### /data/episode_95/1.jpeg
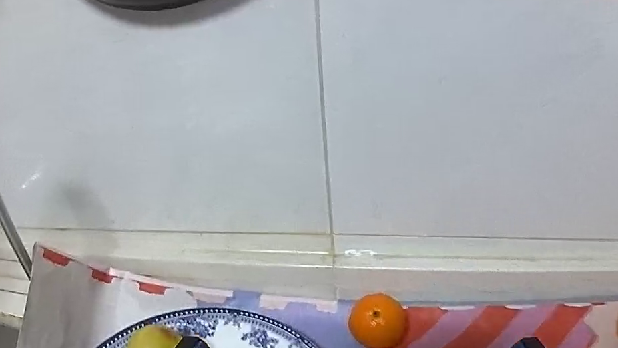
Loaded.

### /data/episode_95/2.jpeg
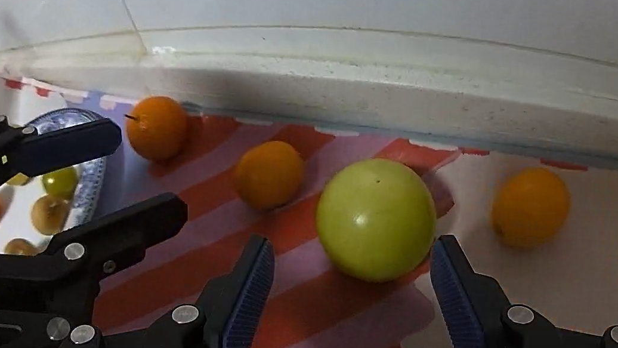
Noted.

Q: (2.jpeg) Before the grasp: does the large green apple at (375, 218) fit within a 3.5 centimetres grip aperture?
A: nope
